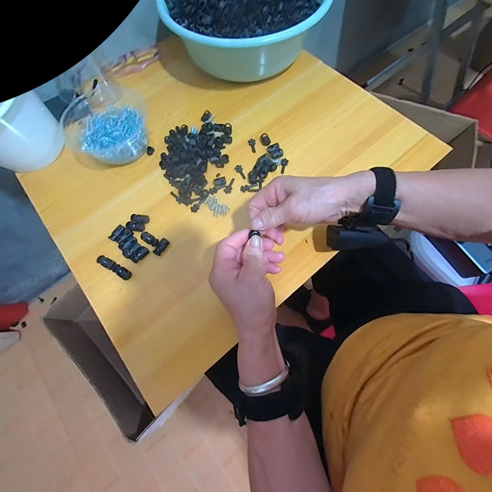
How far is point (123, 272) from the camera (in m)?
0.322
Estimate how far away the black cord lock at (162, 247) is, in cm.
33.4
